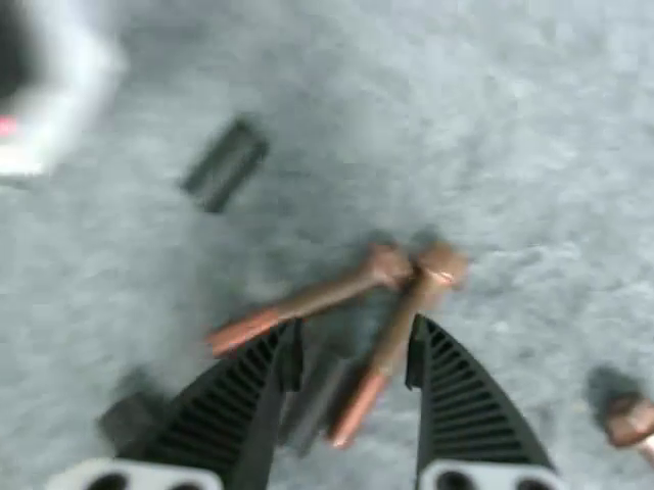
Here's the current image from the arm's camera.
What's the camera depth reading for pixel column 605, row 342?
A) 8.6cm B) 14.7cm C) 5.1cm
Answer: B
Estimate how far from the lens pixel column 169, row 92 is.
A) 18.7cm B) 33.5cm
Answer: A
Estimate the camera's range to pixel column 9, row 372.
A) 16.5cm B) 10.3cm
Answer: A
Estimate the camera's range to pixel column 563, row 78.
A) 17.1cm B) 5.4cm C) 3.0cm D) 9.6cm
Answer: A
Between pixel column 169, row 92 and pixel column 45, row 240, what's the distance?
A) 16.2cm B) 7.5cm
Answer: B
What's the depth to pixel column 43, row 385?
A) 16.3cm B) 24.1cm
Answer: A
